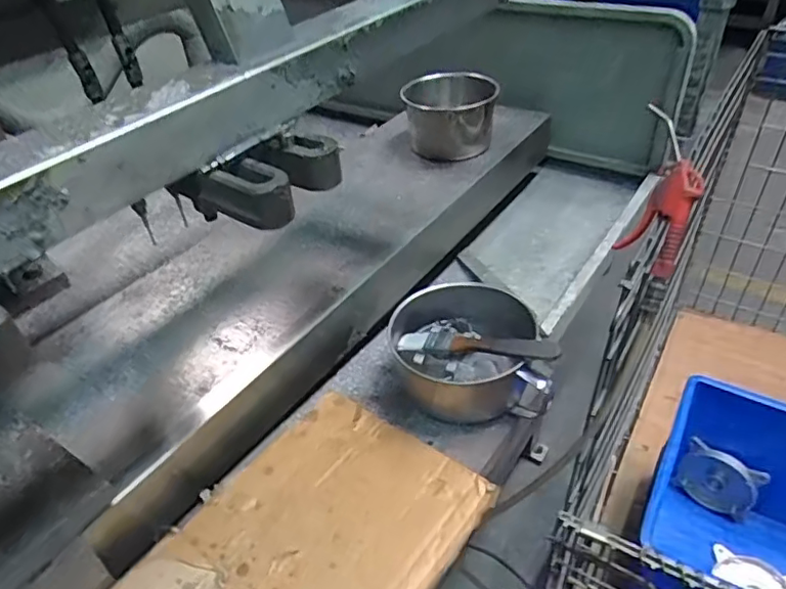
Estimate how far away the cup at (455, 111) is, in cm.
94.2
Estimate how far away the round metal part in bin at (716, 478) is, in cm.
115.4
